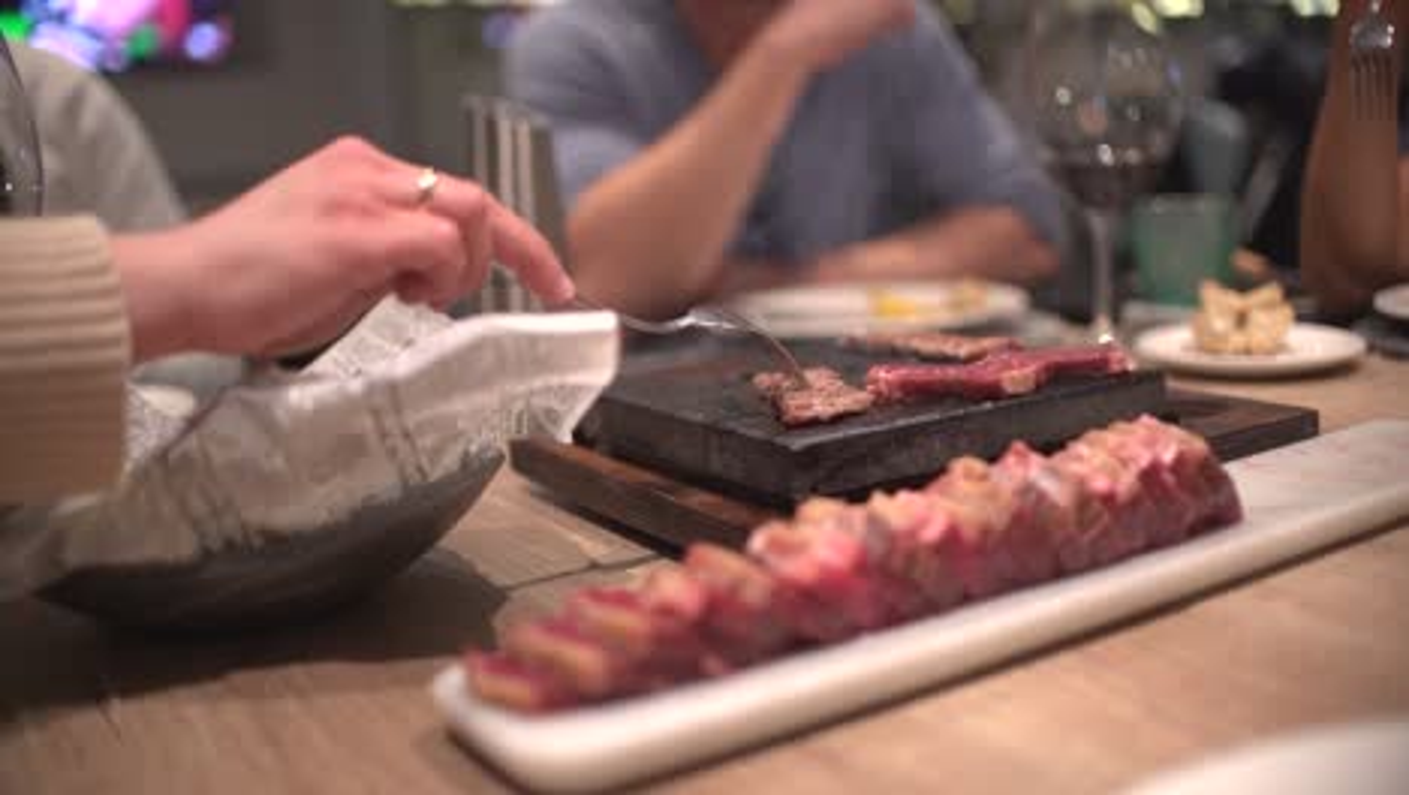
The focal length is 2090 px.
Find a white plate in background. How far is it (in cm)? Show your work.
Pixel: (883, 308)
Endpoints: (739, 311), (1031, 302)
Size in pixels = √((1031 − 739)² + (311 − 302)²) = 292 px
Physical size ≈ 18.6 cm
Depth = focal length × physical size ÷ size in pixels = 2090 × 18.6 ÷ 292 = 133.1 cm
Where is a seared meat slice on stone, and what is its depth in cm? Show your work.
Pixel: (811, 395)
Endpoints: (754, 386), (874, 402)
Size in pixels = √((874 − 754)² + (402 − 386)²) = 121 px
Physical size ≈ 4.8 cm
Depth = focal length × physical size ÷ size in pixels = 2090 × 4.8 ÷ 121 = 82.9 cm
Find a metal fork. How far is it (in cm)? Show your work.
Pixel: (706, 323)
Endpoints: (573, 299), (802, 368)
Size in pixels = √((802 − 573)² + (368 − 299)²) = 239 px
Physical size ≈ 9.8 cm
Depth = focal length × physical size ÷ size in pixels = 2090 × 9.8 ÷ 239 = 85.7 cm
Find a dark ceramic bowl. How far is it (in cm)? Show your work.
Pixel: (278, 564)
Endpoints: (43, 594), (501, 462)
Size in pixels = √((501 − 43)² + (594 − 462)²) = 477 px
Physical size ≈ 16.5 cm
Depth = focal length × physical size ÷ size in pixels = 2090 × 16.5 ÷ 477 = 72.3 cm
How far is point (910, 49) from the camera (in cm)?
183.2
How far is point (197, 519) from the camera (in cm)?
70.0
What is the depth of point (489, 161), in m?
1.15
